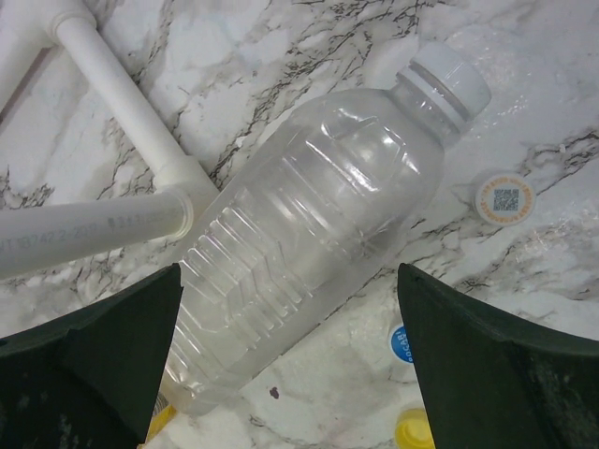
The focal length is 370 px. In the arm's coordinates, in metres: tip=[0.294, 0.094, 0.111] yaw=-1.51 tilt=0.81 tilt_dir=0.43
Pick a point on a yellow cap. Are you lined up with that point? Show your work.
Yellow cap: pixel (415, 429)
Spot straight below the gripper: (304, 264)
Offset right in the image ≈ 0.045 m
Offset up in the image ≈ -0.128 m
Image right, in the arm's axes = (cos(yaw), sin(yaw)) = (cos(-1.51), sin(-1.51)) = (0.061, -0.998)
Image up, in the arm's axes = (-sin(yaw), cos(yaw)) = (0.998, 0.061)
Move = offset right · image right + offset up · image up = 0.045 · (0.061, -0.998) + (-0.128) · (0.998, 0.061) = (-0.125, -0.053) m
Target = tip + move = (0.294, 0.094) + (-0.125, -0.053) = (0.169, 0.041) m
Length of the move = √((-0.125)² + (-0.053)²) = 0.136 m
Lined up (within 0.02 m)? 0.136 ≥ 0.02, so no
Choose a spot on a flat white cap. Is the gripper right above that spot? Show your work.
Flat white cap: pixel (504, 195)
Spot straight below the gripper: (304, 264)
Offset right in the image ≈ 0.089 m
Offset up in the image ≈ 0.028 m
Image right, in the arm's axes = (cos(yaw), sin(yaw)) = (cos(-1.51), sin(-1.51)) = (0.061, -0.998)
Image up, in the arm's axes = (-sin(yaw), cos(yaw)) = (0.998, 0.061)
Move = offset right · image right + offset up · image up = 0.089 · (0.061, -0.998) + 0.028 · (0.998, 0.061) = (0.033, -0.087) m
Target = tip + move = (0.294, 0.094) + (0.033, -0.087) = (0.327, 0.007) m
Length of the move = √(0.033² + (-0.087)²) = 0.093 m
Lined up (within 0.02 m)? 0.093 ≥ 0.02, so no
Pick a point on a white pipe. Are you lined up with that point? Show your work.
White pipe: pixel (121, 102)
Spot straight below the gripper: (304, 264)
Offset right in the image ≈ -0.147 m
Offset up in the image ≈ 0.092 m
Image right, in the arm's axes = (cos(yaw), sin(yaw)) = (cos(-1.51), sin(-1.51)) = (0.061, -0.998)
Image up, in the arm's axes = (-sin(yaw), cos(yaw)) = (0.998, 0.061)
Move = offset right · image right + offset up · image up = -0.147 · (0.061, -0.998) + 0.092 · (0.998, 0.061) = (0.083, 0.152) m
Target = tip + move = (0.294, 0.094) + (0.083, 0.152) = (0.377, 0.246) m
Length of the move = √(0.083² + 0.152²) = 0.173 m
Lined up (within 0.02 m)? 0.173 ≥ 0.02, so no
